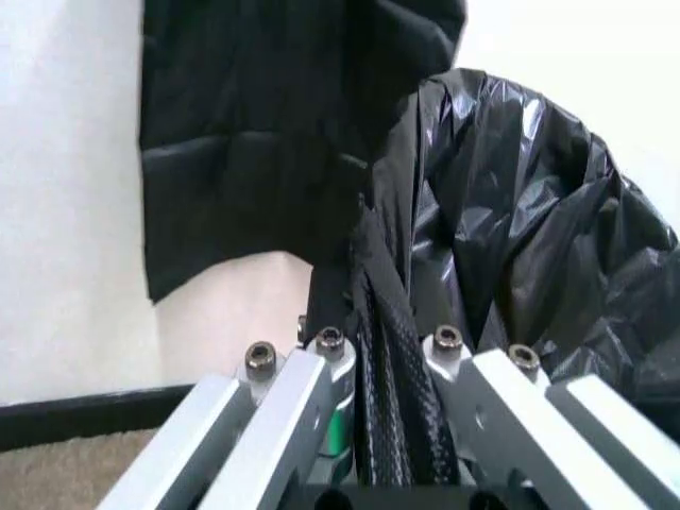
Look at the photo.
- depth of the point at (x=165, y=38)
- Approximately 25 centimetres.
- Which is closer: the point at (x=632, y=108), the point at (x=383, y=254)?
- That's the point at (x=383, y=254).
- From this vantage point, how far off is the point at (x=35, y=67)?
- It's 28 centimetres away.
- What distance separates the point at (x=383, y=254) from the point at (x=632, y=108)?
- It comes to 66 centimetres.
- Which of these two is further from the camera: the point at (x=309, y=401), the point at (x=278, y=205)?
- The point at (x=278, y=205) is the more distant one.
